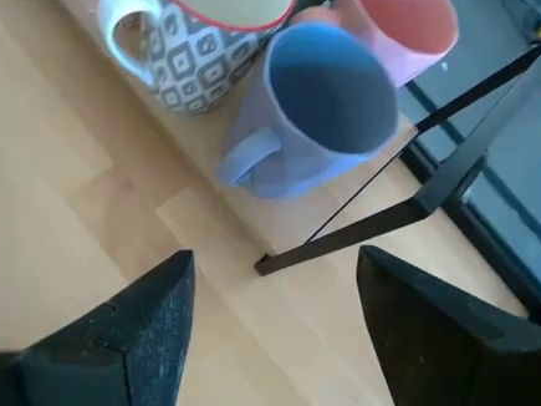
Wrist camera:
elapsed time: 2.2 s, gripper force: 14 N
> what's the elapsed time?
2.2 s
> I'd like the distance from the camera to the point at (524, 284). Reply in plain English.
Approximately 42.5 cm.
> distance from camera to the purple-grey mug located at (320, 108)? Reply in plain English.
Somewhere near 28.5 cm.
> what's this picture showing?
A wrist-camera view of dark gripper fingers near a wooden surface, with several mugs by a black metal frame.
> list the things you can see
A few mugs, a black metal frame, a wooden surface and two dark gripper fingers.
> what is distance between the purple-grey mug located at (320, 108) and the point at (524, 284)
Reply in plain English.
30.0 cm or so.
